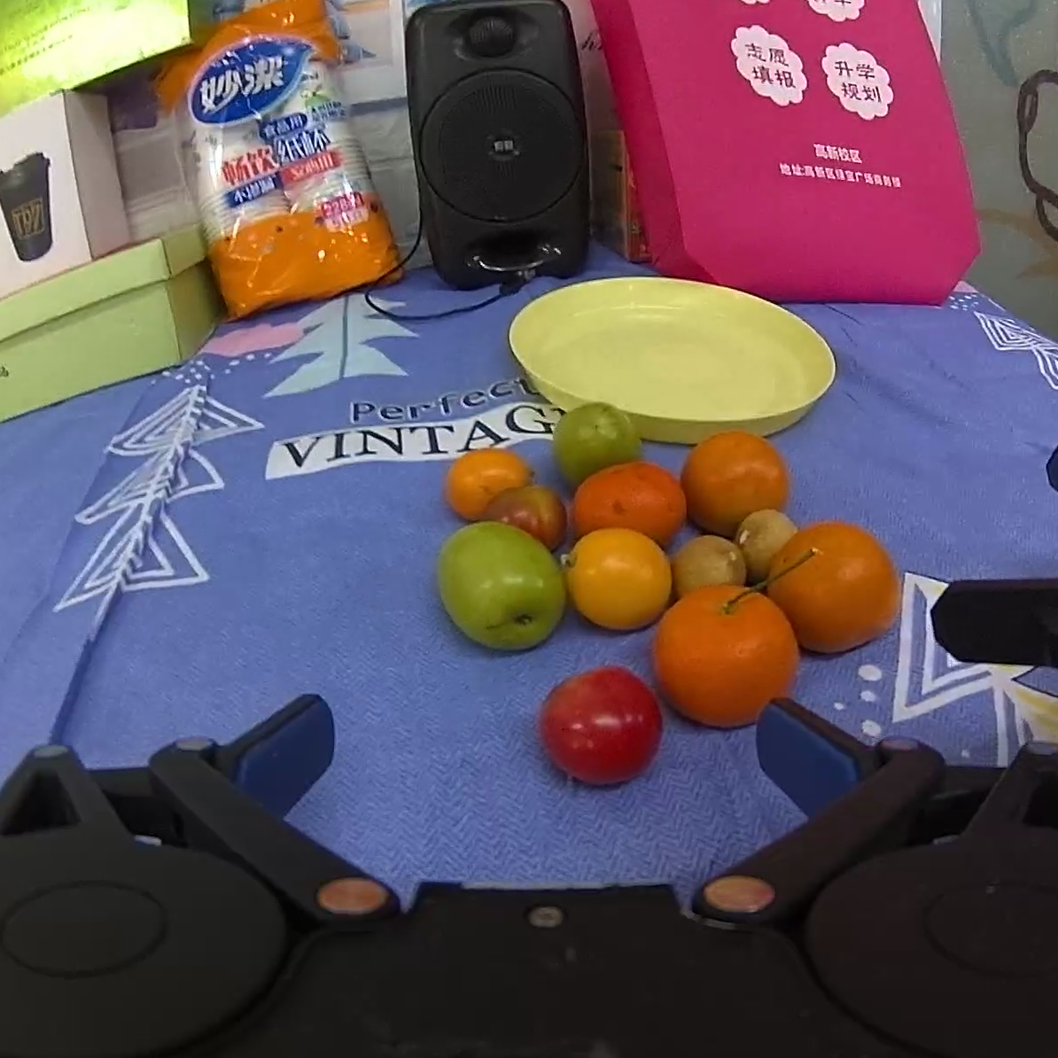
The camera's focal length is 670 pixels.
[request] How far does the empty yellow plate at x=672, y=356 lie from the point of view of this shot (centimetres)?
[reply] Maybe 38 centimetres.
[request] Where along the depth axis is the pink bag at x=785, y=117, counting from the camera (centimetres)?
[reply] Looks like 39 centimetres.
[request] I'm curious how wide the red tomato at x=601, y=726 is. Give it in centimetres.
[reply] Close to 3 centimetres.
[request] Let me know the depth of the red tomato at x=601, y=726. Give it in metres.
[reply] Roughly 0.16 metres from the viewpoint.
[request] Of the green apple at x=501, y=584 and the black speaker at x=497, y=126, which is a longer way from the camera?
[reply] The black speaker, it's more distant.
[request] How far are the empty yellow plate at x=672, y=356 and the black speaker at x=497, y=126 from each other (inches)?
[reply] ~9 inches
